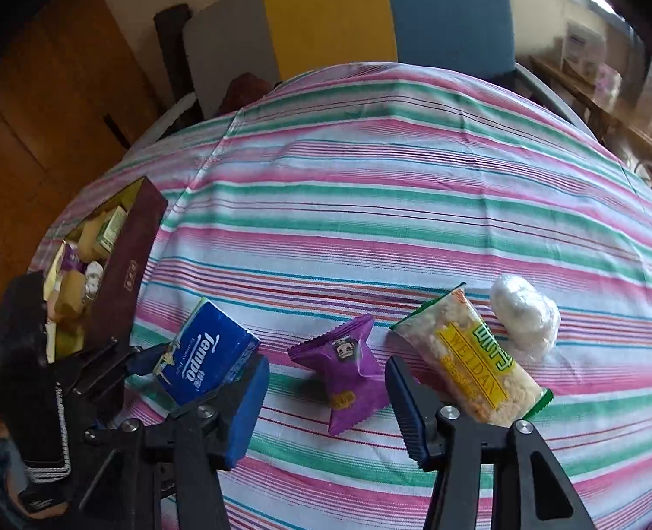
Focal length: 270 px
distance from camera to the surface at column 503, row 150? Roughly is fine.
=> 25 centimetres
From this vantage point, how far off is the surface at column 370, row 252? Roughly is fine.
=> 21 centimetres
How far from the camera would you say the surface at column 345, row 496 is? Roughly is fine.
=> 11 centimetres
How far is the surface at column 113, row 352 from me, looking through this camera? Roughly is fine.
=> 15 centimetres
Depth of the surface at column 456, row 286 from the viewer? Roughly is fine.
=> 17 centimetres
